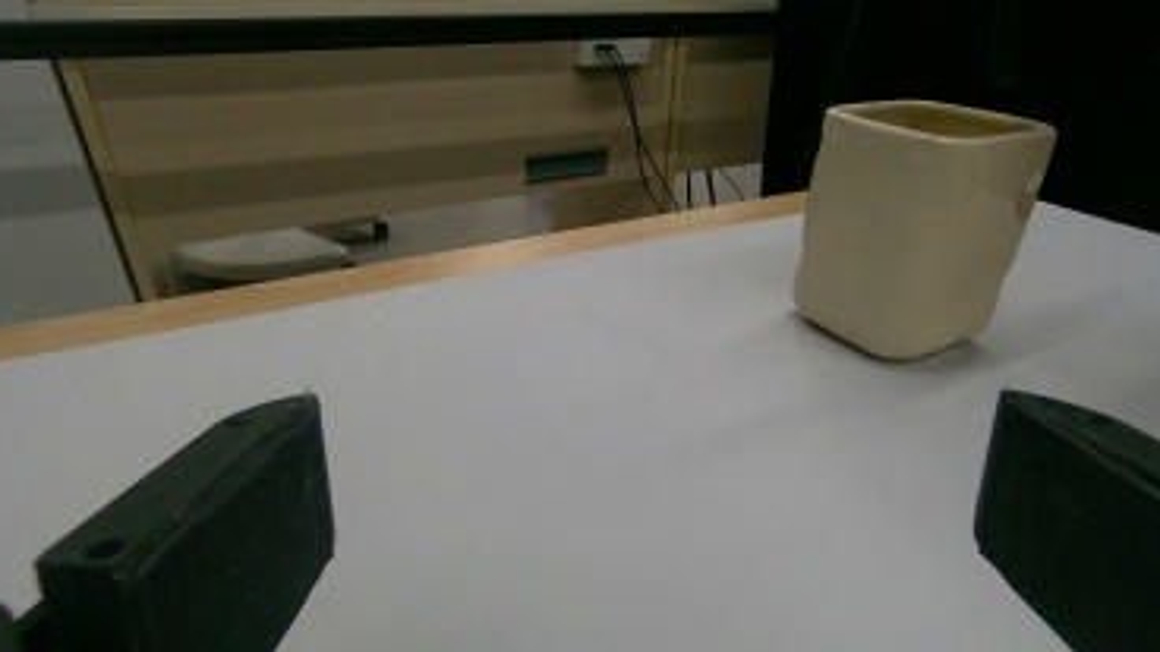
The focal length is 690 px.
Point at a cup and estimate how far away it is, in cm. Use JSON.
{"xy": [931, 165], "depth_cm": 28.2}
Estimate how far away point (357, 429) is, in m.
0.282
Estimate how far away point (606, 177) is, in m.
1.650
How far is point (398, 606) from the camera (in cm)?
20.5
